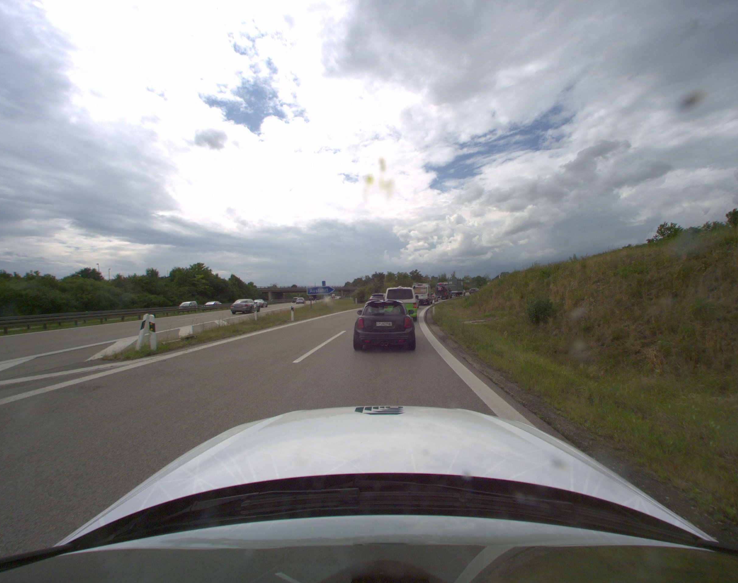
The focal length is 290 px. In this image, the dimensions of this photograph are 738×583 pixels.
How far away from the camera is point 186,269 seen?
76.6 m

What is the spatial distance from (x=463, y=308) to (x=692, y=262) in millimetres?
19213

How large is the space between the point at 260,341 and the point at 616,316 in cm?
1124

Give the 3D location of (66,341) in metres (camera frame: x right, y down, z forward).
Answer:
(-11.93, 1.94, 11.87)

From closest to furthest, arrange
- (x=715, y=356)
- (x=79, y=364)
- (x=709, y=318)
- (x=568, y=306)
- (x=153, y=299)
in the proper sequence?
(x=715, y=356)
(x=709, y=318)
(x=79, y=364)
(x=568, y=306)
(x=153, y=299)

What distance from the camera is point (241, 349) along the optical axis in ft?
28.9

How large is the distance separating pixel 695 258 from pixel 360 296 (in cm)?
6179

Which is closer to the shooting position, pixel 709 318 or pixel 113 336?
pixel 709 318

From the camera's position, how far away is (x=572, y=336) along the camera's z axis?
362 inches

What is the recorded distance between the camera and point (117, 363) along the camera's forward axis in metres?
7.12

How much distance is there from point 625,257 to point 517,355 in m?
8.73

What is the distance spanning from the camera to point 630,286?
370 inches

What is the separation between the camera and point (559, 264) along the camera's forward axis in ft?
55.3

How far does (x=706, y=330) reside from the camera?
18.9 feet

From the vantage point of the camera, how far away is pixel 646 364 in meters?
6.25

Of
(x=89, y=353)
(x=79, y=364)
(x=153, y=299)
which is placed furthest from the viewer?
(x=153, y=299)

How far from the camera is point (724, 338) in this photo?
556 cm

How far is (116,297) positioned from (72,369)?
56532 mm

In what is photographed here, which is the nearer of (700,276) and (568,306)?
(700,276)

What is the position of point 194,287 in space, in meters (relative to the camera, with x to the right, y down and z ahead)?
(-44.48, -0.89, 76.17)

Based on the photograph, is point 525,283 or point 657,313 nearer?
point 657,313

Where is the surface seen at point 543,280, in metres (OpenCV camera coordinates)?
(10.01, -0.63, 16.70)

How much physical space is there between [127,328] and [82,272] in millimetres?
82330
